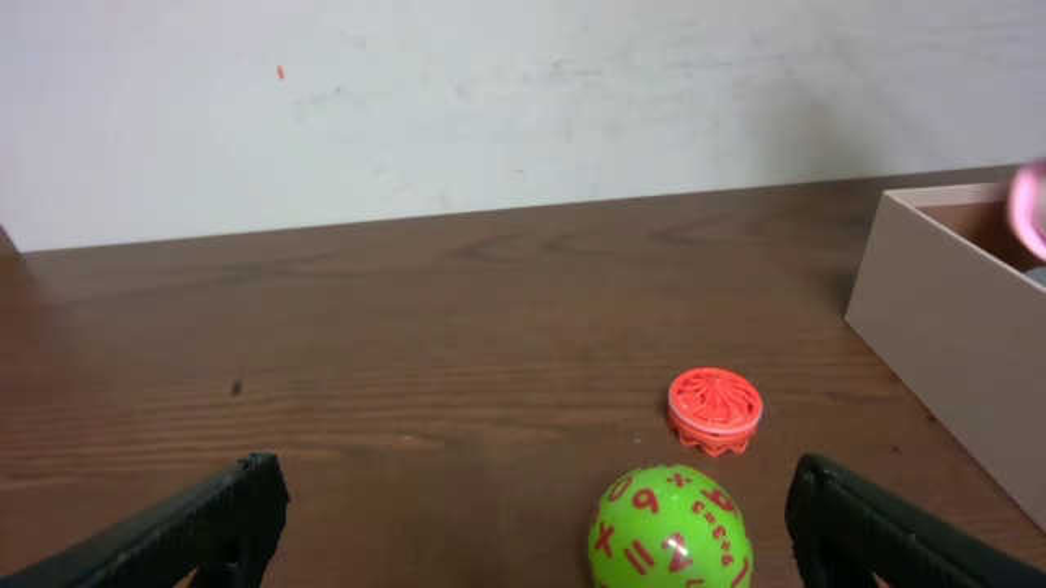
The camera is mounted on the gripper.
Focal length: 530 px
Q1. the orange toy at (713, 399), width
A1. 49 millimetres.

